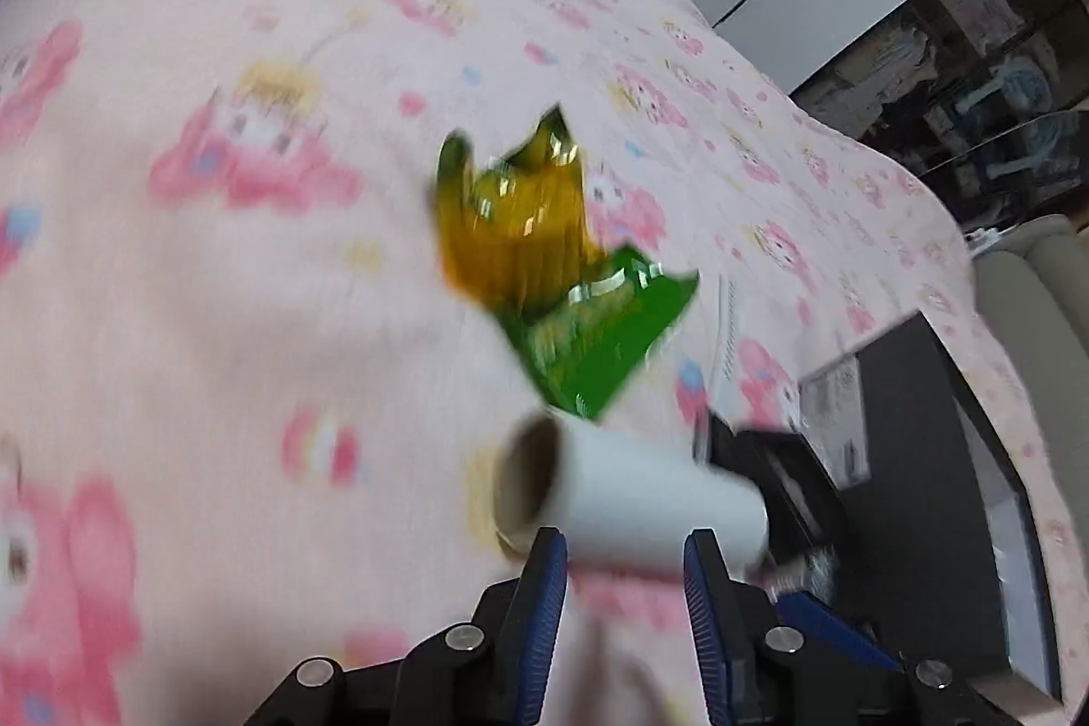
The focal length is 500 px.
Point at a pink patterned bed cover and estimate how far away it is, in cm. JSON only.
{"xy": [216, 292], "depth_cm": 10.8}
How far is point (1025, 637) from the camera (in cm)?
32.1
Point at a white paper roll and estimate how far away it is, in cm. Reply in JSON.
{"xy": [634, 496], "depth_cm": 14.4}
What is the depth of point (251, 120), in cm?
12.9
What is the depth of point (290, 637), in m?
0.093
